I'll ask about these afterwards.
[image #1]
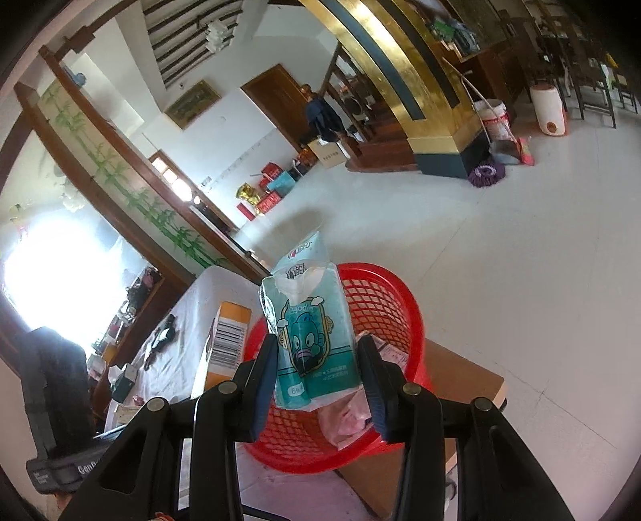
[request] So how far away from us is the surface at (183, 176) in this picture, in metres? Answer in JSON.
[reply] {"answer_m": 3.62}
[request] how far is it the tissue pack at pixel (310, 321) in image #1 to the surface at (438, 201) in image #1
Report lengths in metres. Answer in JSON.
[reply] {"answer_m": 1.69}
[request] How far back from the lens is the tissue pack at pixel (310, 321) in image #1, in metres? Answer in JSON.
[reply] {"answer_m": 0.11}
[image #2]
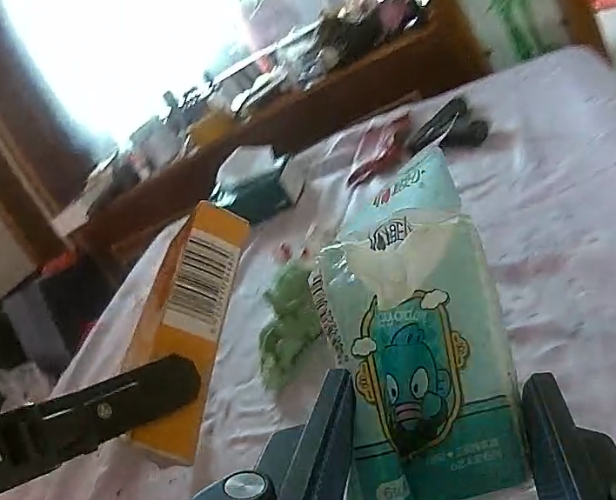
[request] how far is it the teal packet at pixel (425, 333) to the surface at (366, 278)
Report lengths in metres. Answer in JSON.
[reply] {"answer_m": 0.02}
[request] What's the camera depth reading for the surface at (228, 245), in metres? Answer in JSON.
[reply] {"answer_m": 0.20}
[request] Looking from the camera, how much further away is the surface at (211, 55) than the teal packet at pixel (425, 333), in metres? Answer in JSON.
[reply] {"answer_m": 2.30}
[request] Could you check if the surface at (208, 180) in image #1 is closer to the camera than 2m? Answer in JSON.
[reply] {"answer": false}
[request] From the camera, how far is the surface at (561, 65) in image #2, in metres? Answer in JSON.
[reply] {"answer_m": 0.68}
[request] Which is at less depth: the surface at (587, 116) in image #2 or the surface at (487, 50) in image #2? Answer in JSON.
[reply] {"answer": "surface at (587, 116) in image #2"}
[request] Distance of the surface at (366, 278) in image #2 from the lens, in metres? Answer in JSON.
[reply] {"answer_m": 0.12}
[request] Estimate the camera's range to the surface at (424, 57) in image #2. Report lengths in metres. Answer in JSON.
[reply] {"answer_m": 1.00}
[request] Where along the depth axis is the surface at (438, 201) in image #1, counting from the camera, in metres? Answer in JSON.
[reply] {"answer_m": 1.48}
